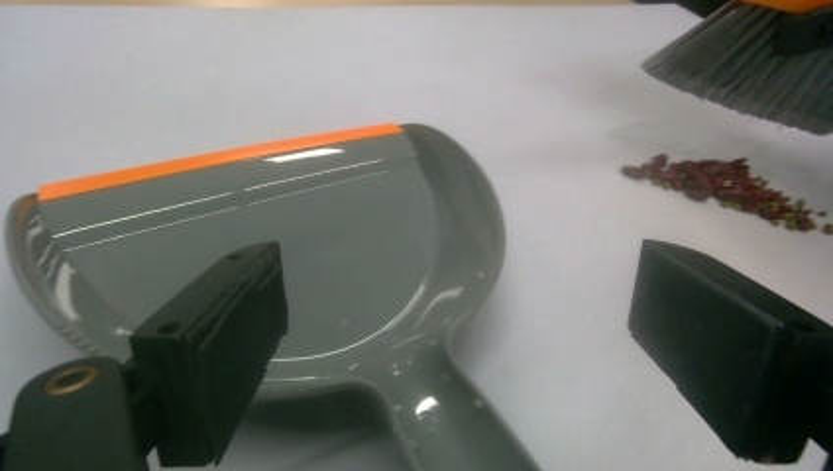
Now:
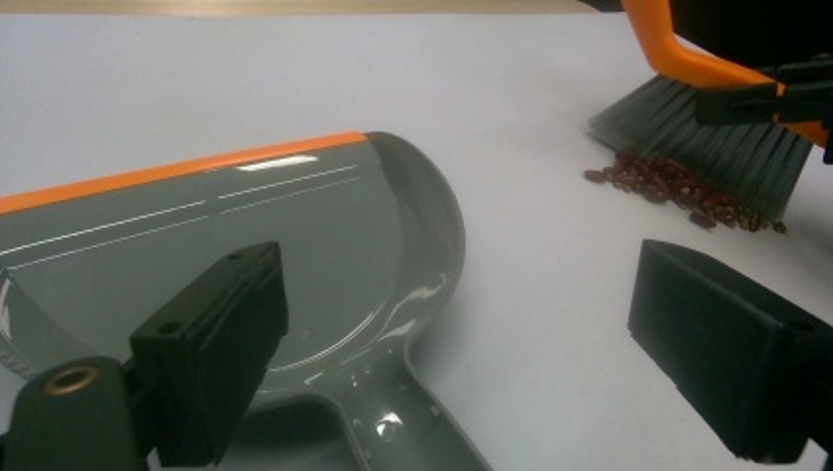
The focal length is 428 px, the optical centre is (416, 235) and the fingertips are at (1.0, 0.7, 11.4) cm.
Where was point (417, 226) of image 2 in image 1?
[453, 219]
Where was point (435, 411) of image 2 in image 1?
[478, 404]
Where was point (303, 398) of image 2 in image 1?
[346, 385]
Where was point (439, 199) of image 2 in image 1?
[475, 193]
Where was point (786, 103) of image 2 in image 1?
out of view
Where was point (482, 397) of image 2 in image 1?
[519, 392]
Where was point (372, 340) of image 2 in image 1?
[411, 330]
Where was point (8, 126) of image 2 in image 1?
[58, 114]
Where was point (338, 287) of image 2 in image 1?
[374, 278]
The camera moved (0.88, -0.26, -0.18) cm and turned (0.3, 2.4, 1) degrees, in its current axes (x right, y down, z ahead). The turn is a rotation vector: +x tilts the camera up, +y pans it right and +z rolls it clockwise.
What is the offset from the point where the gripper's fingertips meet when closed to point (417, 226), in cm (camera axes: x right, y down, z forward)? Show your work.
Same point in image 1: (453, 219)
Lens distortion: small
With the camera's turn undone = (453, 219) rotated by (-0.3, -2.4, -1) degrees = (435, 221)
Shift in x = 435 − 417 = 18 px
Pixels from centre = 435 − 416 = 19 px
Depth = (focal length × move right − pixels from centre × move ahead) ÷ shift = (428 × 0.88 − 19 × (-0.18)) ÷ 18 = (376.64 − (-3.42)) ÷ 18 = 380.06 ÷ 18 = 21.1 cm
Right of the camera = (x − centre x) × depth ÷ focal length = (417 − 416) × 21.1 ÷ 428 = 0.0 cm
Down from the camera = (y − centre y) × depth ÷ focal length = (226 − 235) × 21.1 ÷ 428 = -0.4 cm
Offset = (right, down, depth) − fingertips = (0.0, -0.4, 21.1) − (1.0, 0.7, 11.4) = (-1.0, -1.1, 9.7) cm
Between the fingers? no
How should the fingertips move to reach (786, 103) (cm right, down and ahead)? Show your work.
Same point in image 1: out of view, so can't triangulate
Depth by eye ≈ 24.2 cm
Right of the camera ≈ 21.2 cm
Down from the camera ≈ -7.6 cm
Offset = (right, down, depth) − fingertips = (21.2, -7.6, 24.2) − (1.0, 0.7, 11.4) = (20.2, -8.3, 12.8) cm
Between the fingers? no
